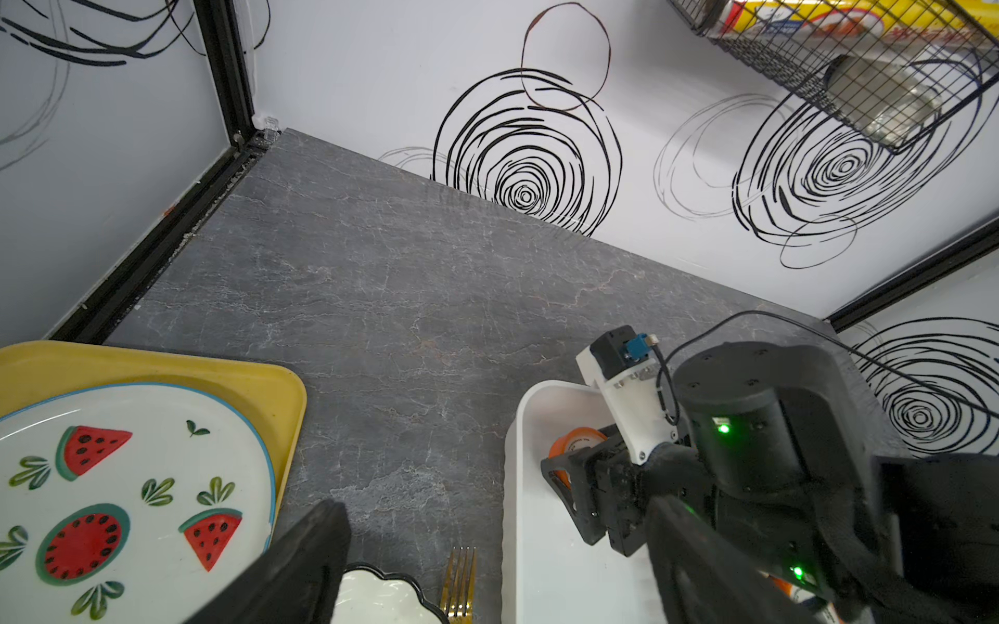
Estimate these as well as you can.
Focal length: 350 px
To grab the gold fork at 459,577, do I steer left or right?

Left.

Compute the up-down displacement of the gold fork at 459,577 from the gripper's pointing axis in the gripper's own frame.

Down by 22.2 cm.

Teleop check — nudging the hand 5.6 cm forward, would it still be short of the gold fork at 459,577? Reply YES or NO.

YES.

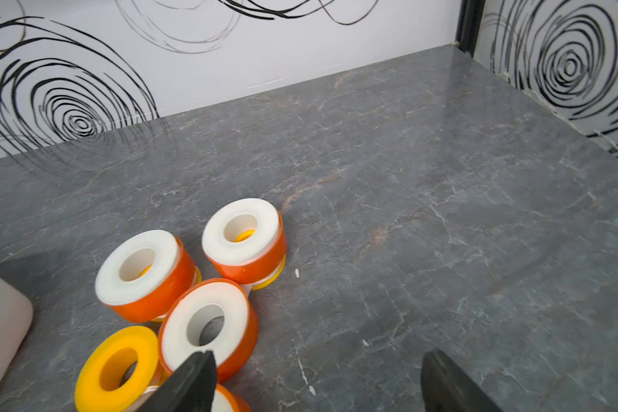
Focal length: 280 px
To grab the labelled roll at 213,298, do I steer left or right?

Left.

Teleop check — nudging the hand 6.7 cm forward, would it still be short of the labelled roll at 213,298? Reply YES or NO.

YES.

